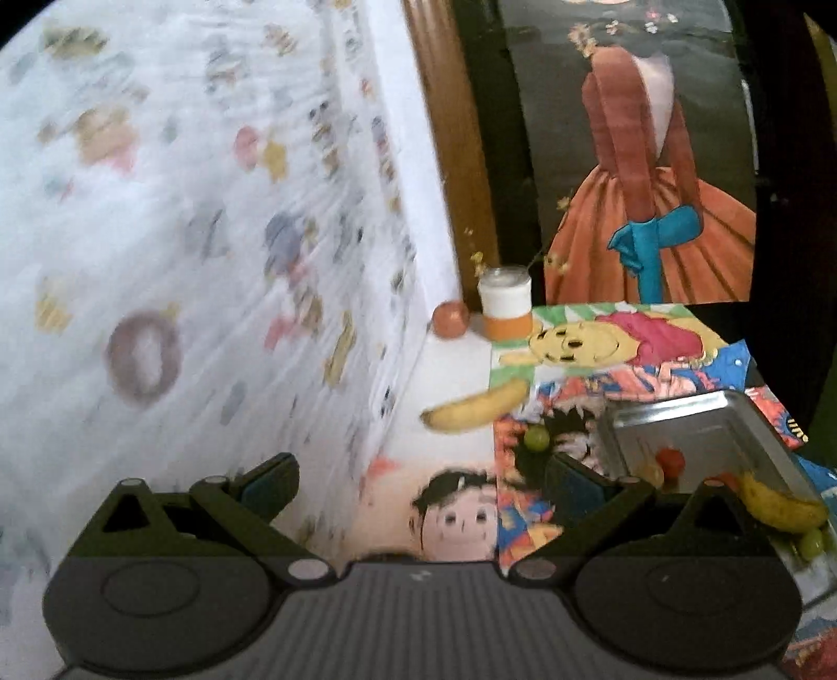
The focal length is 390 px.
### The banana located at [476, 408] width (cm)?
4

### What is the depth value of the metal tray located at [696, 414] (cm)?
37

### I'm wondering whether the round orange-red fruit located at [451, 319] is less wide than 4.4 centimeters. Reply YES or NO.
NO

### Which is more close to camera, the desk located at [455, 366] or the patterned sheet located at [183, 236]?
patterned sheet

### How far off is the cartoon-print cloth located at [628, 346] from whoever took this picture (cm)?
54

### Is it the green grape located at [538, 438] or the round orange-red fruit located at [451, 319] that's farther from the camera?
round orange-red fruit

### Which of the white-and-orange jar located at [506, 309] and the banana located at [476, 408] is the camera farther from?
white-and-orange jar

